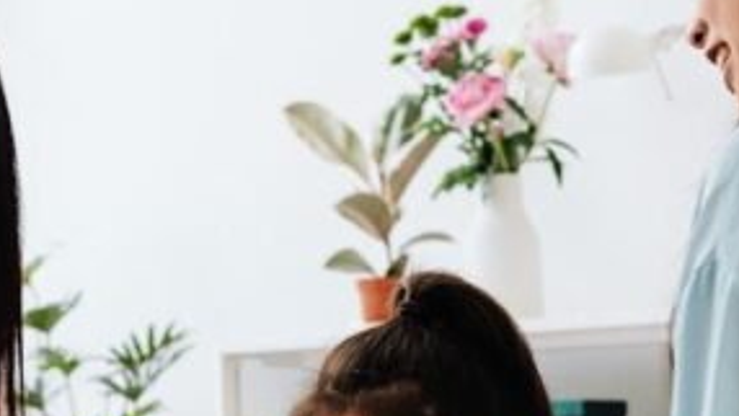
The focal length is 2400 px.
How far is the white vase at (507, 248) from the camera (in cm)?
423.0
